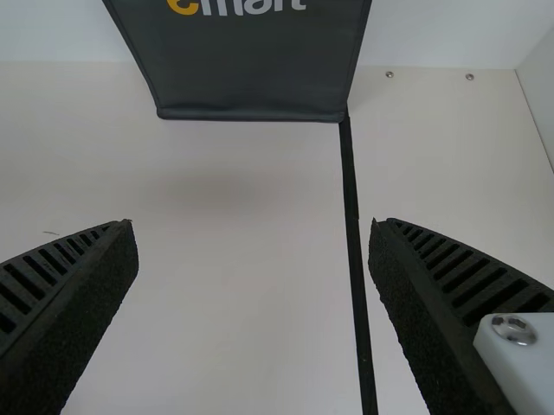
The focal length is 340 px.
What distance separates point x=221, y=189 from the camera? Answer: The depth is 481 millimetres.
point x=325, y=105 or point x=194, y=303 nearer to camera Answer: Point x=194, y=303 is nearer.
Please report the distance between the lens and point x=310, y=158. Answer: Somewhere near 505 millimetres.
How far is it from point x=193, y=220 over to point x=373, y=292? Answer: That's roughly 253 millimetres.
